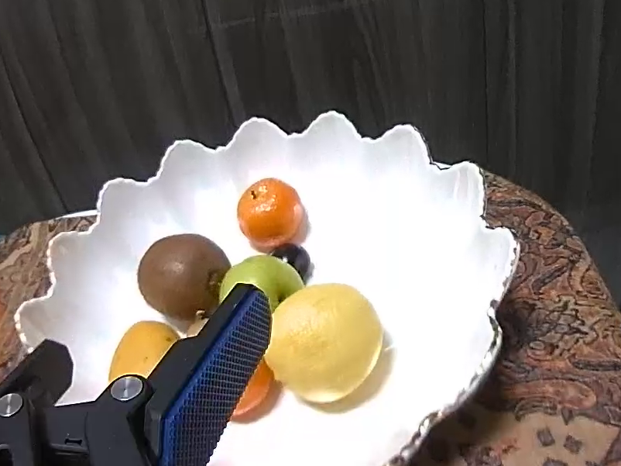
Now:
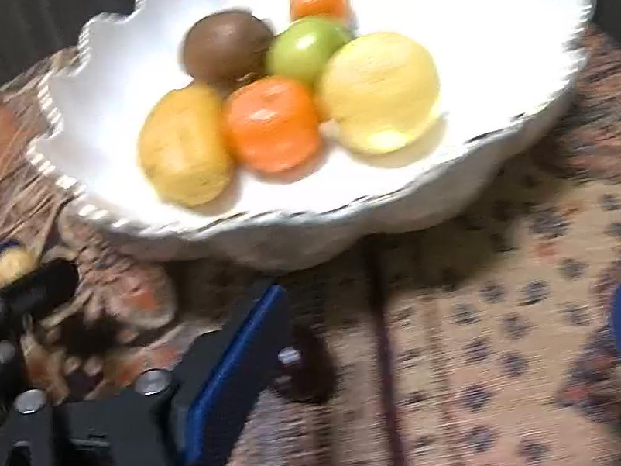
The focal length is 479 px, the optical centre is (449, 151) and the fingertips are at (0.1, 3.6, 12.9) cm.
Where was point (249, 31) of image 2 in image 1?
[201, 264]
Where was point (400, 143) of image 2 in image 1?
[344, 395]
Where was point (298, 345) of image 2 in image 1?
out of view
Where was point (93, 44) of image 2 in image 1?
[57, 266]
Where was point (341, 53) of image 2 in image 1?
[282, 316]
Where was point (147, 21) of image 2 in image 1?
[107, 232]
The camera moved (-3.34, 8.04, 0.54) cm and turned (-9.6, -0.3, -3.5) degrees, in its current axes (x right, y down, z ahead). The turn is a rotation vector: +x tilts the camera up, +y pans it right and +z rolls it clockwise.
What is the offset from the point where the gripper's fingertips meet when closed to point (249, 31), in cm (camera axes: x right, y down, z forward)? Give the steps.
In image 1: (201, 264)
Lens distortion: too large to triangulate
Depth ≈ 23.8 cm
Right of the camera ≈ -10.8 cm
Down from the camera ≈ -6.5 cm
Offset = (right, down, depth) − fingertips = (-10.8, -6.5, 23.8) − (0.1, 3.6, 12.9) = (-10.9, -10.1, 10.9) cm
Between the fingers? no
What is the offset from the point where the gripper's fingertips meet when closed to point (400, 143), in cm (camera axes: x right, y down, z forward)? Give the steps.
In image 1: (344, 395)
Lens distortion: too large to triangulate
Depth ≈ 21.3 cm
Right of the camera = (x − centre x) × depth / focal length = (400 − 449) × 21.3 / 479 = -2.2 cm
Down from the camera = (y − centre y) × depth / focal length = (143 − 151) × 21.3 / 479 = -0.4 cm
Offset = (right, down, depth) − fingertips = (-2.2, -0.4, 21.3) − (0.1, 3.6, 12.9) = (-2.3, -4.0, 8.4) cm
Between the fingers? no
